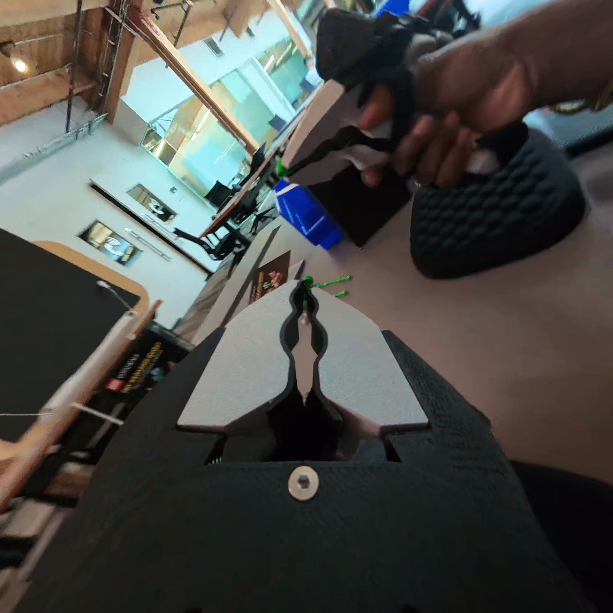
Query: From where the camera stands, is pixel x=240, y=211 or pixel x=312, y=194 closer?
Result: pixel x=312, y=194
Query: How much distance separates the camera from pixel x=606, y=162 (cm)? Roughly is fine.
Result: around 19 centimeters
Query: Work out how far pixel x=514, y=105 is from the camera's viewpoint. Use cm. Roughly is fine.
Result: around 16 centimeters
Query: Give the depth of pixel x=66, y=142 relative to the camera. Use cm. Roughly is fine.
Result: around 412 centimeters
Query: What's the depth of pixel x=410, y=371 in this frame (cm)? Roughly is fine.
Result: around 8 centimeters
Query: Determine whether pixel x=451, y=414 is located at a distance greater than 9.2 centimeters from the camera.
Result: no
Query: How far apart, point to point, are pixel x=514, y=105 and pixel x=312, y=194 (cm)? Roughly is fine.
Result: around 21 centimeters
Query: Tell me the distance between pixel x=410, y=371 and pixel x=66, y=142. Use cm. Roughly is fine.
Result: around 619 centimeters
